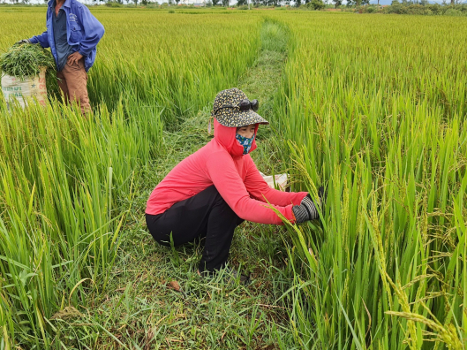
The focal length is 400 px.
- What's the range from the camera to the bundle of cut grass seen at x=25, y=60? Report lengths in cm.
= 368.7
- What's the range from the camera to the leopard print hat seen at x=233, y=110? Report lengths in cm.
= 204.5
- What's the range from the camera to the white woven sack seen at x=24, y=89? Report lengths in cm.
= 366.3
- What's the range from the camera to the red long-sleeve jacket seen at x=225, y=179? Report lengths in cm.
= 202.5
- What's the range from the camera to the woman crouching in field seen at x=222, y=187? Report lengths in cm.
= 203.7
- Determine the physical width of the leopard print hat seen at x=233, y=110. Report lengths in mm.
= 194
